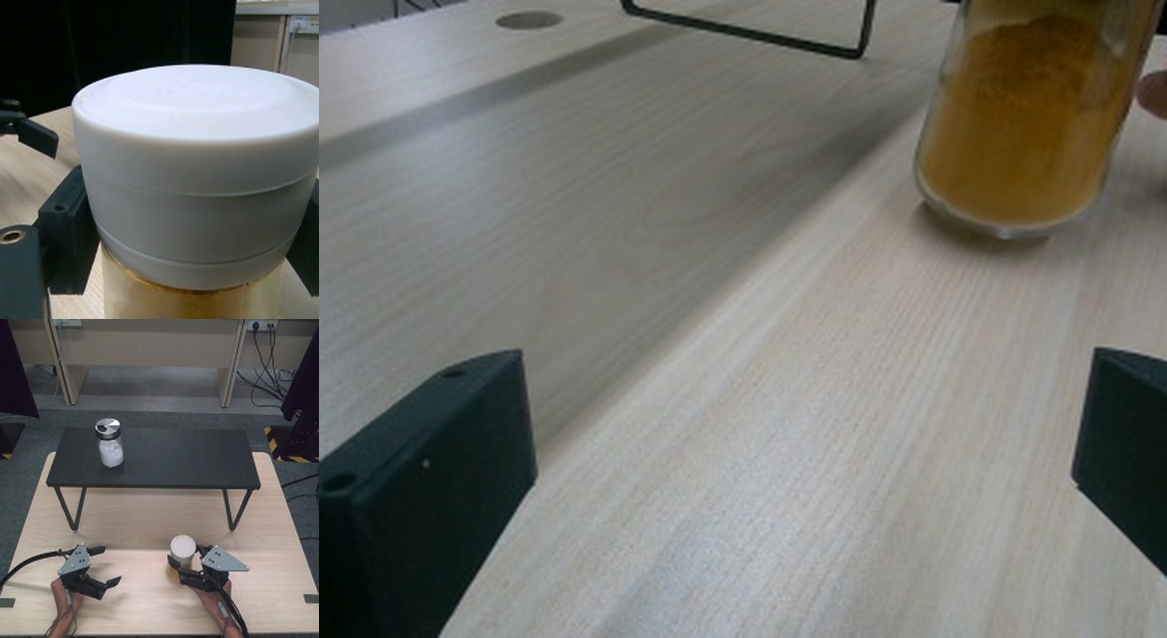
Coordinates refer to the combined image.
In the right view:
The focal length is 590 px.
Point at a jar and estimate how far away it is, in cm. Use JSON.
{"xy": [1030, 115], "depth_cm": 22.3}
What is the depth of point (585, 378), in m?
0.206
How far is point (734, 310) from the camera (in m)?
0.236
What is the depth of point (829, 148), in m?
0.350
